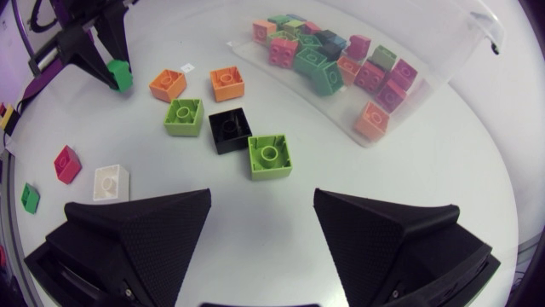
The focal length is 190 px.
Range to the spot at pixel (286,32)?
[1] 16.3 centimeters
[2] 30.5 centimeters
1
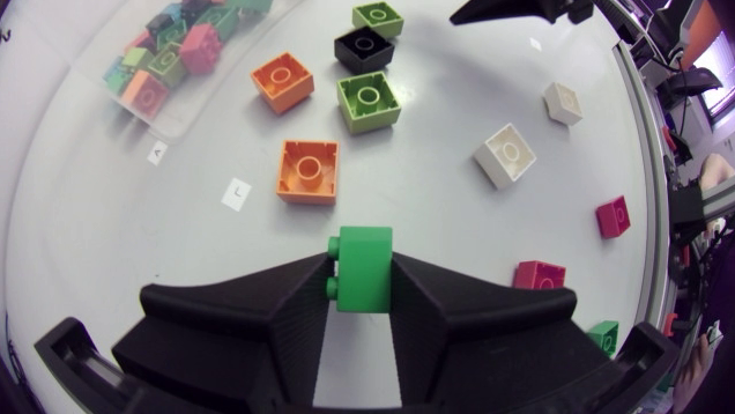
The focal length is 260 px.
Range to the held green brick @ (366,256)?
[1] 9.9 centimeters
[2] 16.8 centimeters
1
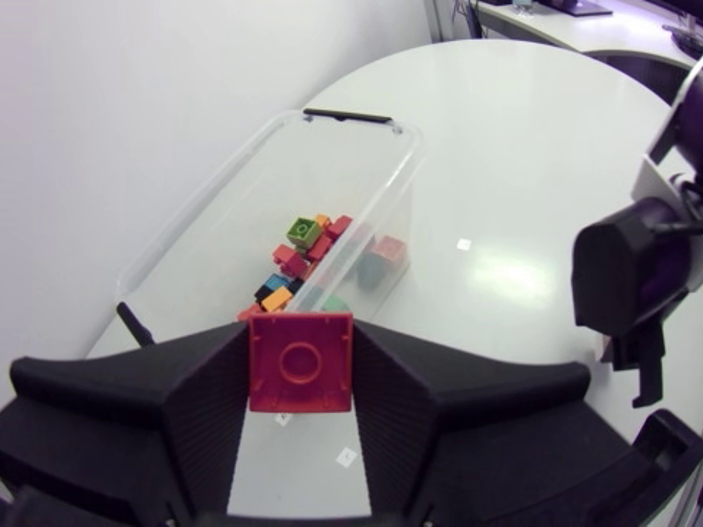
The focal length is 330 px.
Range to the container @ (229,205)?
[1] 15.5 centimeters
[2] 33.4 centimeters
2
